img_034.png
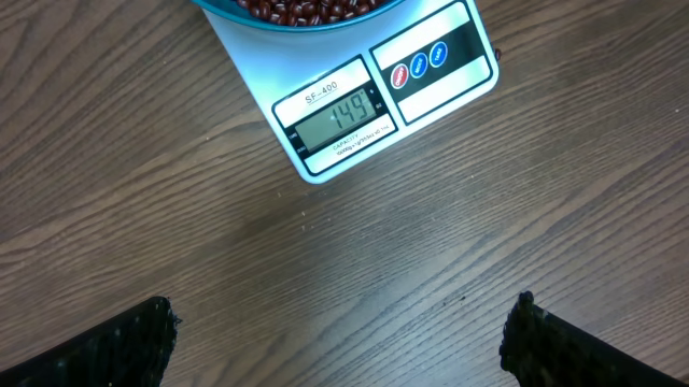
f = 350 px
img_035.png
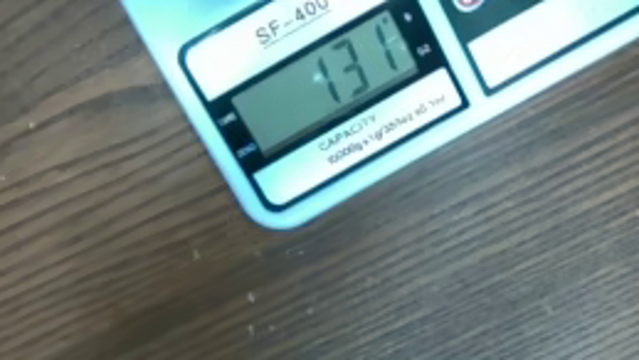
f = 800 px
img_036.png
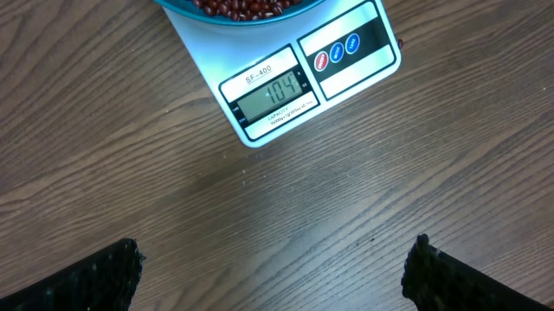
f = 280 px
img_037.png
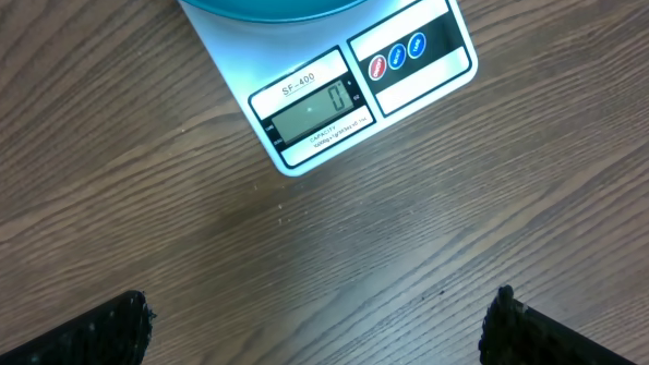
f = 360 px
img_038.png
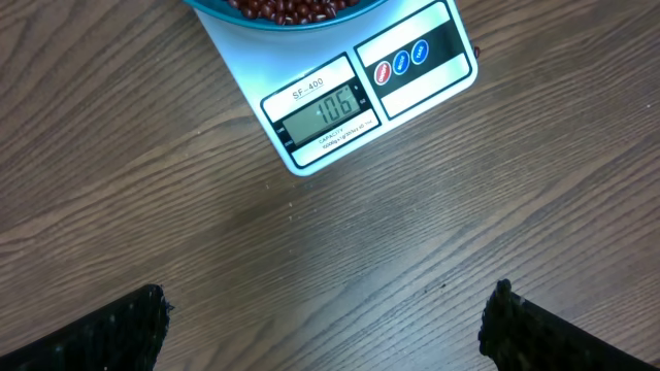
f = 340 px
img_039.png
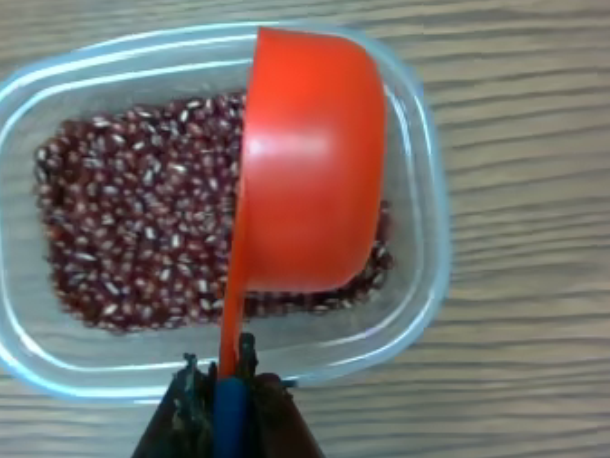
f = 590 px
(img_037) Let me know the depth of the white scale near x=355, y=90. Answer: Relative to the camera, the white scale near x=355, y=90 sits at a depth of 23.3 centimeters.
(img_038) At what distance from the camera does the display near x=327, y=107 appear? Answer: The display near x=327, y=107 is at a depth of 23.3 centimeters.
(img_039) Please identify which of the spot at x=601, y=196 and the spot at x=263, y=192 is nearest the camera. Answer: Between the spot at x=601, y=196 and the spot at x=263, y=192, the lens is nearest to the spot at x=263, y=192.
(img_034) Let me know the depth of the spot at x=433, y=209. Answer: The spot at x=433, y=209 sits 26.6 centimeters from the camera.
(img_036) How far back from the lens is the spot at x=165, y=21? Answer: From where the picture was taken, the spot at x=165, y=21 is about 23.9 centimeters away.
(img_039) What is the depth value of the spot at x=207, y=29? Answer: Along the camera's viewing axis, the spot at x=207, y=29 is 18.9 centimeters out.
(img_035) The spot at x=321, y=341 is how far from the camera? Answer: The camera is separated from the spot at x=321, y=341 by 26.3 centimeters.
